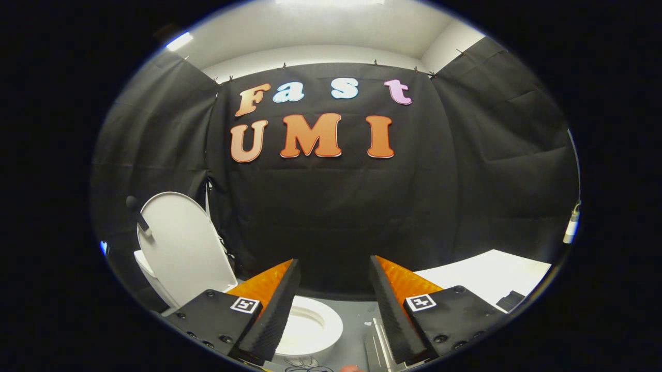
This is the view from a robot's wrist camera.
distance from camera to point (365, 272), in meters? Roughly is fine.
1.12
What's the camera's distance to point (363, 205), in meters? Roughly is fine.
1.08
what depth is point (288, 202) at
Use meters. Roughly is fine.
1.16
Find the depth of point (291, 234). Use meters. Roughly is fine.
1.18
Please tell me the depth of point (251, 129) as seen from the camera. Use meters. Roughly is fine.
1.15
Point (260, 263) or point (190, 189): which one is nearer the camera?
point (190, 189)
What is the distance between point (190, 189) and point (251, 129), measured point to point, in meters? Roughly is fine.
0.77
